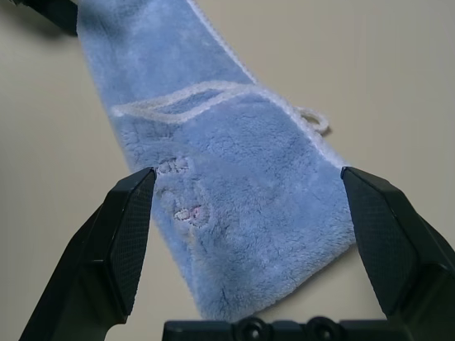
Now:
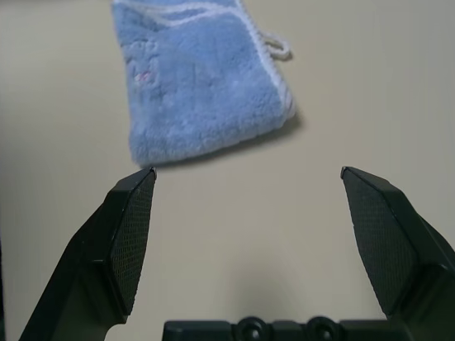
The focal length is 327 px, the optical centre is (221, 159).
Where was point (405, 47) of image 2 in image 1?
[349, 25]
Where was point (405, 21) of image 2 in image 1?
[347, 2]
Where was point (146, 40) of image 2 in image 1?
moved
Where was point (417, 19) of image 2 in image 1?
[358, 0]
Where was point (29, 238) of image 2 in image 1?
out of view
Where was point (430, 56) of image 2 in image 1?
[371, 32]
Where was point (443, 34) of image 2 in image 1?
[380, 13]
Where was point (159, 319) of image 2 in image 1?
hidden
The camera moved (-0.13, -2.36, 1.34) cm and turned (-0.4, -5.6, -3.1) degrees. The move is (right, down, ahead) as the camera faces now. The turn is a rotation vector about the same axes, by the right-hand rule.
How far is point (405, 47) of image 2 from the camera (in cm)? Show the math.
Same point in image 1: (349, 25)
Lens distortion: small
Without the rotation = (349, 25) rotated by (0.4, 5.6, 3.1) degrees = (396, 24)
Disparity in y = 24 - 47 = -23 px
Pixels from centre = 24 - 159 = -135 px
Depth = (focal length * move down - pixels from centre * move ahead) / disparity = (327 * (-2.36) - (-135) * 1.34) / (-23) = (-771.72 - (-180.9)) / (-23) = -590.82 / (-23) = 25.7 cm
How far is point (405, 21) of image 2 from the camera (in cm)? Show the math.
Same point in image 1: (347, 2)
Lens distortion: small
Without the rotation = (347, 2) rotated by (0.4, 5.6, 3.1) degrees = (395, 0)
Disparity in y = 0 - 21 = -21 px
Pixels from centre = 0 - 159 = -159 px
Depth = (focal length * move down - pixels from centre * move ahead) / disparity = (327 * (-2.36) - (-159) * 1.34) / (-21) = (-771.72 - (-213.06)) / (-21) = -558.66 / (-21) = 26.6 cm
